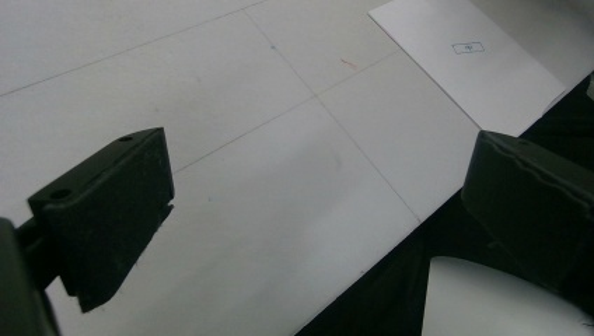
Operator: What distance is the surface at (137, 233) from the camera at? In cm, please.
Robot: Approximately 7 cm.
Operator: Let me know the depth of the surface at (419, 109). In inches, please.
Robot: Estimated at 9 in.
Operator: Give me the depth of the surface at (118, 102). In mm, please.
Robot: I'd say 181 mm.
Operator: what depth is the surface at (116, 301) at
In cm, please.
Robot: The camera is 14 cm from the surface at (116, 301).
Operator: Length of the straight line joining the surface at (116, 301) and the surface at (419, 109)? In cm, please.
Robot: They're about 22 cm apart.
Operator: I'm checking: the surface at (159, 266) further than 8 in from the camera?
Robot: nope
